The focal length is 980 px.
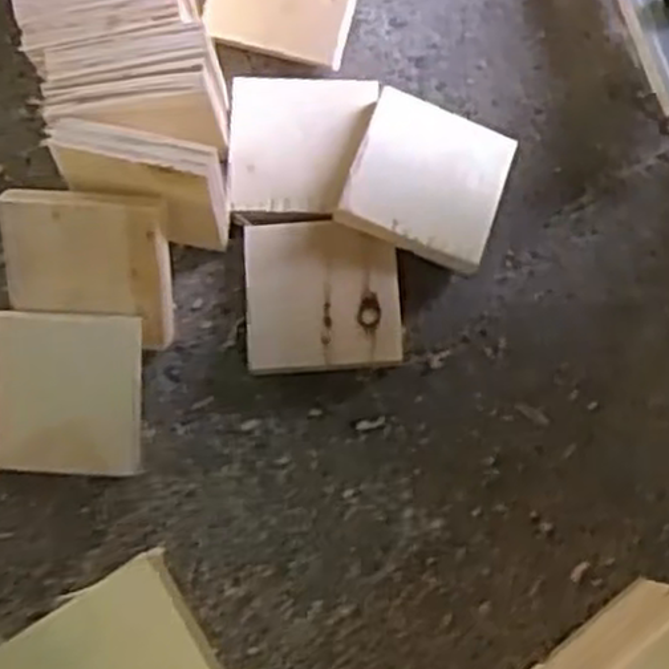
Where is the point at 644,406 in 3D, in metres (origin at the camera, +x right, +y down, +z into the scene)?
(0.151, 0.035, 0.473)

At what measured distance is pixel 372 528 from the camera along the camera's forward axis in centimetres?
46.9

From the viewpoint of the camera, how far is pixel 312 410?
48.2 cm

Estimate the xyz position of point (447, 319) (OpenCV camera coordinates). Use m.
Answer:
(0.056, -0.008, 0.487)

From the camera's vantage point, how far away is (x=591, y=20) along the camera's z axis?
515 millimetres

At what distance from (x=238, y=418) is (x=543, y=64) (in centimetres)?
24.3

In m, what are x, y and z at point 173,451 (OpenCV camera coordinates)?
(-0.078, 0.057, 0.482)

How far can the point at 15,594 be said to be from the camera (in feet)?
1.561

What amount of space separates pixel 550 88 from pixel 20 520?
34.4 cm

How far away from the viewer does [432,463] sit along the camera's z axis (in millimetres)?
474

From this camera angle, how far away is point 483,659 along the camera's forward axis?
1.502ft

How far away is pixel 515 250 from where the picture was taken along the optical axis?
49.2cm

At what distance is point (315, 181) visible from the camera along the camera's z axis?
48.9 cm

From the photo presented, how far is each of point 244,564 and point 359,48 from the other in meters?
0.271

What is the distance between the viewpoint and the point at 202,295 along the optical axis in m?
0.496

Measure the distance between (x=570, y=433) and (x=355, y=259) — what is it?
134 millimetres

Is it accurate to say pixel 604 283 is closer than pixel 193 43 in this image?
No

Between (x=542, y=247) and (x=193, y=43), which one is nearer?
(x=193, y=43)

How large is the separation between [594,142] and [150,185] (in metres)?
0.226

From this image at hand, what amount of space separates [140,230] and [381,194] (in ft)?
0.374
